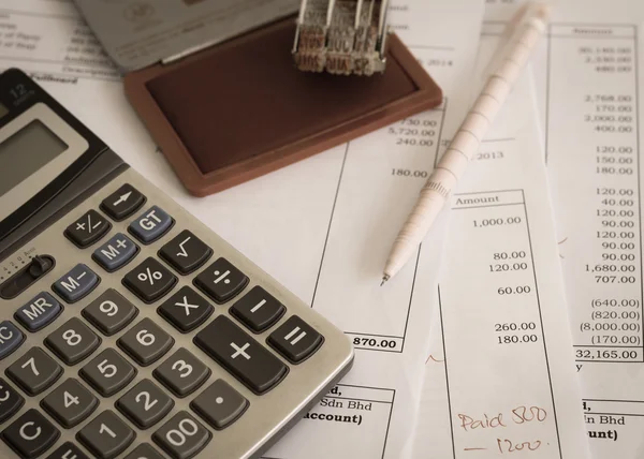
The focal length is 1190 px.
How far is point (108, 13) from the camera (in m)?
0.434
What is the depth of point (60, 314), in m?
0.349
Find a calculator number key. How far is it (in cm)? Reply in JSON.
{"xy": [145, 404], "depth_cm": 33.1}
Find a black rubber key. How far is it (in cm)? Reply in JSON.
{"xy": [240, 355], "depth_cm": 33.9}
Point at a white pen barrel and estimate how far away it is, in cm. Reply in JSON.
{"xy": [464, 146], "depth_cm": 39.9}
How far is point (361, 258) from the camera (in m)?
0.384
